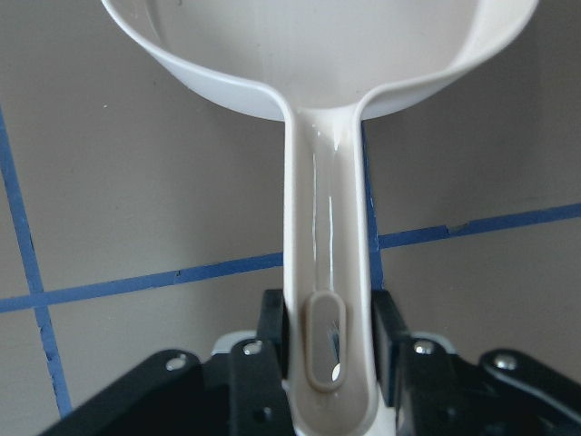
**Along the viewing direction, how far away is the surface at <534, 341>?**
It's 302 mm away.

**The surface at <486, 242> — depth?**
The surface at <486, 242> sits about 298 mm away.

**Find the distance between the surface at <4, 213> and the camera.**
Roughly 289 mm.

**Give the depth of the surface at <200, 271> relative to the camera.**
Estimated at 294 mm.

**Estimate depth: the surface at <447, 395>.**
87 mm or so.

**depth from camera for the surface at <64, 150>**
288 mm.

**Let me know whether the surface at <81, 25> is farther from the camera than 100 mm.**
yes

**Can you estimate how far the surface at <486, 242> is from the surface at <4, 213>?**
I get 337 mm.

